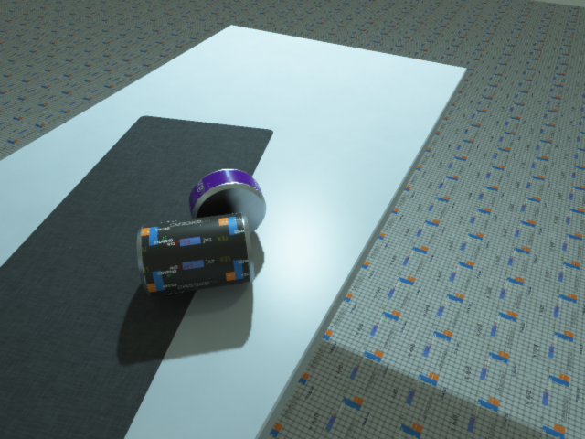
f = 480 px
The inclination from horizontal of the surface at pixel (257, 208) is 90 deg.
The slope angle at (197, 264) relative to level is 62 deg.
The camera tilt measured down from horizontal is 41 deg.
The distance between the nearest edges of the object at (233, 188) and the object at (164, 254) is 0.6cm.
